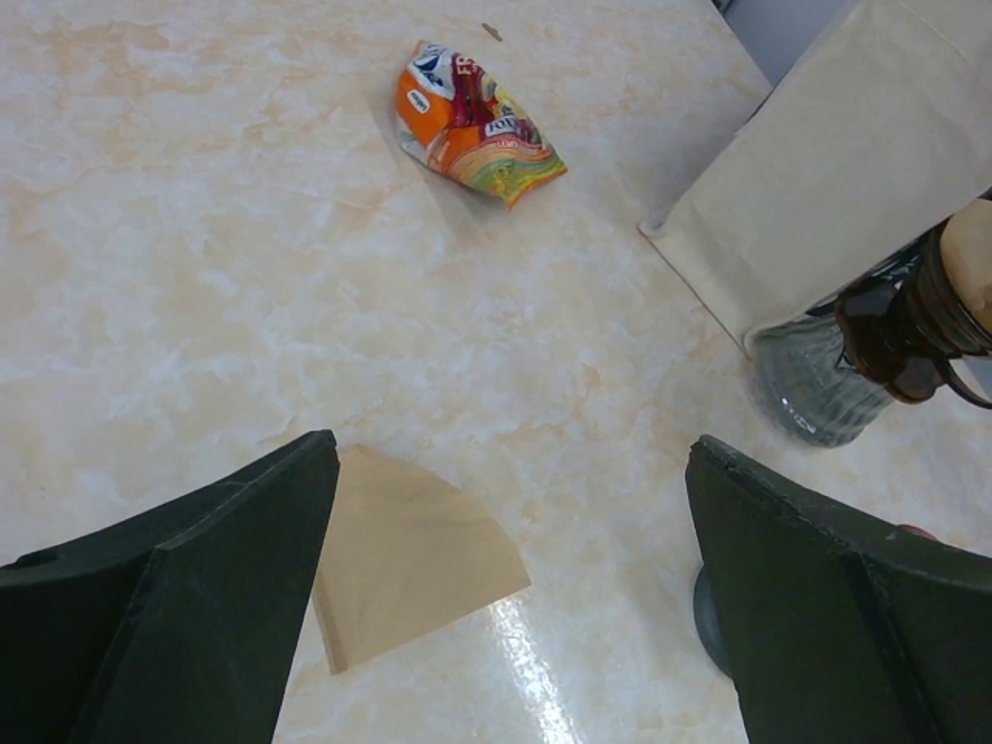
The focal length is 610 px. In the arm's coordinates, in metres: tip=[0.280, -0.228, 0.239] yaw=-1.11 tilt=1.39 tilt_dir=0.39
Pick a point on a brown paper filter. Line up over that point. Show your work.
Brown paper filter: pixel (414, 557)
Where the gripper would land: (372, 587)
Error right in the picture ≈ 0.020 m
Error up in the picture ≈ 0.016 m
Picture right, in the arm's axes = (cos(yaw), sin(yaw)) = (cos(-1.11), sin(-1.11)) = (0.445, -0.896)
Picture up, in the arm's axes = (-sin(yaw), cos(yaw)) = (0.896, 0.445)
Move = error right × picture right + error up × picture up = 0.020 × (0.445, -0.896) + 0.016 × (0.896, 0.445) = (0.023, -0.011) m
New position = tip + move = (0.280, -0.228) + (0.023, -0.011) = (0.303, -0.239) m
Length of the move = √(0.023² + (-0.011)²) = 0.025 m
Lined up already (within 0.02 m)? 0.025 ≥ 0.02, so no
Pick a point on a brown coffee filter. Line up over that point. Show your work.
Brown coffee filter: pixel (966, 241)
Where the gripper would land: (372, 587)
Error right in the picture ≈ 0.289 m
Error up in the picture ≈ 0.177 m
Picture right, in the arm's axes = (cos(yaw), sin(yaw)) = (cos(-1.11), sin(-1.11)) = (0.445, -0.896)
Picture up, in the arm's axes = (-sin(yaw), cos(yaw)) = (0.896, 0.445)
Move = error right × picture right + error up × picture up = 0.289 × (0.445, -0.896) + 0.177 × (0.896, 0.445) = (0.287, -0.180) m
New position = tip + move = (0.280, -0.228) + (0.287, -0.180) = (0.567, -0.408) m
Length of the move = √(0.287² + (-0.180)²) = 0.339 m
Lined up already (within 0.02 m)? 0.339 ≥ 0.02, so no
